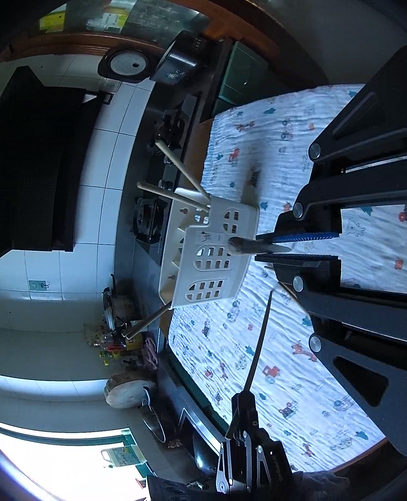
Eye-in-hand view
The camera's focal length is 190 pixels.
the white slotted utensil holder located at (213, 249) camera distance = 30.1cm
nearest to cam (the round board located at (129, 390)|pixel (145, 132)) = The round board located at (129, 390)
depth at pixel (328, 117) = 20.8cm
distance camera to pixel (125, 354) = 89.6cm
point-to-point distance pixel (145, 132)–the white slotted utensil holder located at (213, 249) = 97.1cm
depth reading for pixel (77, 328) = 101.1cm
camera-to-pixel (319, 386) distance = 21.2cm
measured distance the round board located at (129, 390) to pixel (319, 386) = 90.1cm
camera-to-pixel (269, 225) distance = 31.9cm
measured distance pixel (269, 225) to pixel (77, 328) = 137.3cm
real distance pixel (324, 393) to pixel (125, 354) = 103.0cm
